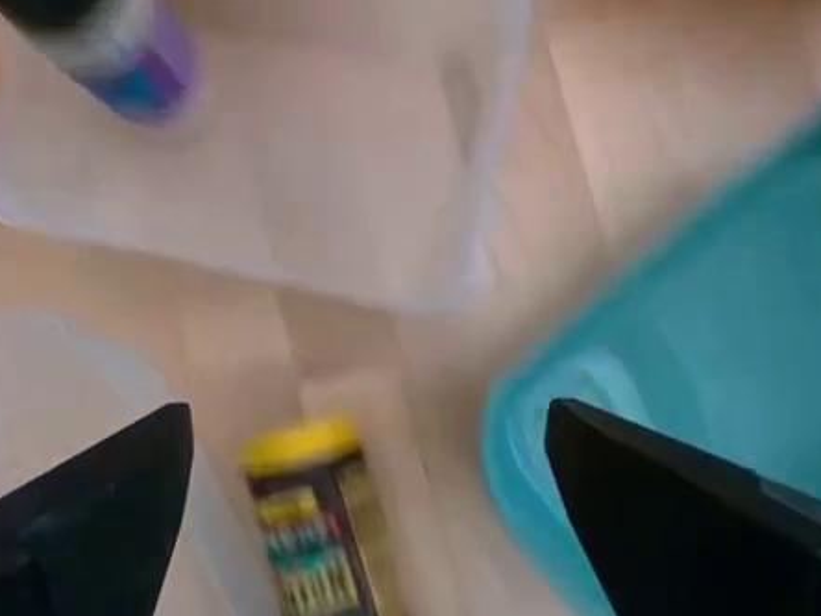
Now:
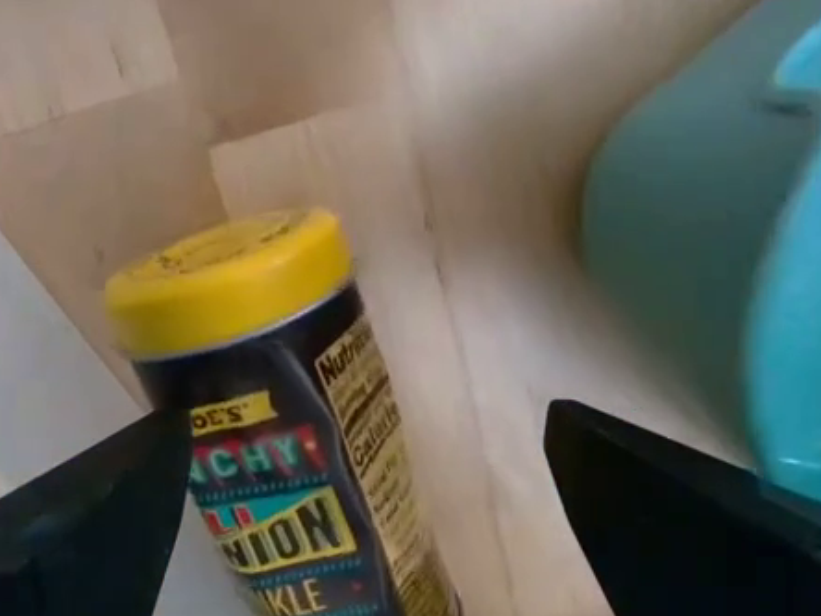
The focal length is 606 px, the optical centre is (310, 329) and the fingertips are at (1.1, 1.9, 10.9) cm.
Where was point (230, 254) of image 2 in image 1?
[300, 425]
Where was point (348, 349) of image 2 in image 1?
[355, 476]
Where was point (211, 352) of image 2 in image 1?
[287, 468]
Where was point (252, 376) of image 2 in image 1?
[305, 482]
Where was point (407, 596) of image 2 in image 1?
out of view
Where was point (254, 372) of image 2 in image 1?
[306, 480]
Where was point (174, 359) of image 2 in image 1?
[269, 471]
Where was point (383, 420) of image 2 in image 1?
[374, 526]
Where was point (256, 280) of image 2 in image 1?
[311, 435]
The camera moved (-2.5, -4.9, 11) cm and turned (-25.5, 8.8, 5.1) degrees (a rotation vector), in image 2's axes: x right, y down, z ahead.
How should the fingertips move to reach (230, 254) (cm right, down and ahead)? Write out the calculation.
Same point in image 1: (300, 425)
Lens distortion: small
Without the rotation = (300, 425) rotated by (25.5, -8.8, -5.1) degrees = (199, 154)
Parallax in y = 154 - 254 = -100 px
Pixels from centre = 154 - 329 = -175 px
Depth = (focal length · move down - pixels from centre · move ahead) / parallax = (606 · (-4.9) - (-175) · 11) / (-100) = (-2969.4 - (-1925)) / (-100) = -1044.4 / (-100) = 10.4 cm
Right of the camera = (x - centre x) · depth / focal length = (230 - 310) · 10.4 / 606 = -1.4 cm
Down from the camera = (y - centre y) · depth / focal length = (254 - 329) · 10.4 / 606 = -1.3 cm
From the fingertips = (right, down, depth) - fingertips = (-1.4, -1.3, 10.4) - (1.1, 1.9, 10.9) = (-2.5, -3.2, -0.5) cm
Between the fingers? no
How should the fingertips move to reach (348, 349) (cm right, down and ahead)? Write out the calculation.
Same point in image 1: (355, 476)
Lens distortion: small
Without the rotation = (355, 476) rotated by (25.5, -8.8, -5.1) degrees = (261, 201)
Parallax in y = 201 - 349 = -148 px
Pixels from centre = 201 - 329 = -128 px
Depth = (focal length · move down - pixels from centre · move ahead) / parallax = (606 · (-4.9) - (-128) · 11) / (-148) = (-2969.4 - (-1408)) / (-148) = -1561.4 / (-148) = 10.6 cm
Right of the camera = (x - centre x) · depth / focal length = (348 - 310) · 10.6 / 606 = 0.7 cm
Down from the camera = (y - centre y) · depth / focal length = (349 - 329) · 10.6 / 606 = 0.3 cm
From the fingertips = (right, down, depth) - fingertips = (0.7, 0.3, 10.6) - (1.1, 1.9, 10.9) = (-0.4, -1.6, -0.3) cm
Between the fingers? maybe
